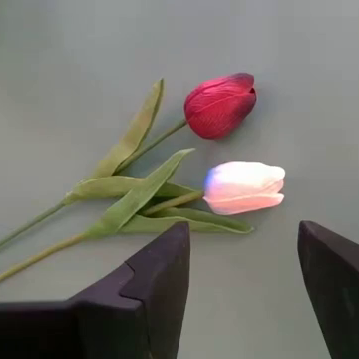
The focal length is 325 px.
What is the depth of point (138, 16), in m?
0.252
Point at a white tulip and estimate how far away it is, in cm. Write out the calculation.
Position in the image: (243, 187)
Edge pixels: (205, 187), (282, 187)
Span in pixels = 282 − 205 = 77 px
Physical span ≈ 4.4 cm
Distance = focal length × physical span / span in pixels = 325 × 4.4 / 77 = 18.6 cm
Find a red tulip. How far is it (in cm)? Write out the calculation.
Position in the image: (221, 105)
Edge pixels: (185, 116), (257, 98)
Span in pixels = √((257 − 185)² + (116 − 98)²) = 74 px
Physical span ≈ 4.5 cm
Distance = focal length × physical span / span in pixels = 325 × 4.5 / 74 = 19.8 cm
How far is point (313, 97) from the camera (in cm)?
20.2
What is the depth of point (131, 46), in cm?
25.0
